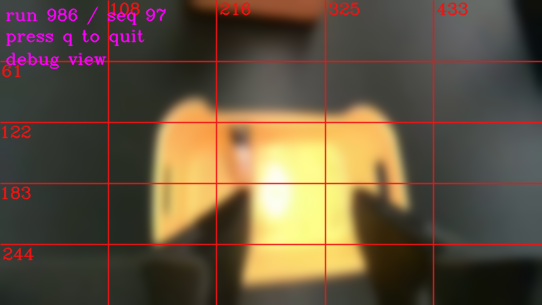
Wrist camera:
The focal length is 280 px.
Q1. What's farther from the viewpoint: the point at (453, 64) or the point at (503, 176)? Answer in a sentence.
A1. The point at (453, 64) is the farther one.

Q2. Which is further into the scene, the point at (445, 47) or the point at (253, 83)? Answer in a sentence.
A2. I'd go with the point at (445, 47).

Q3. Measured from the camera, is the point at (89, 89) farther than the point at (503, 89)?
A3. no

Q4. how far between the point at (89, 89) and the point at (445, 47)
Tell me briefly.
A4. Around 0.385 m.

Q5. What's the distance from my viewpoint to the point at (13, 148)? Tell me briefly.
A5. Depth: 0.206 m.

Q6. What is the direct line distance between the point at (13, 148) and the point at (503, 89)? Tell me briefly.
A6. ~0.494 m

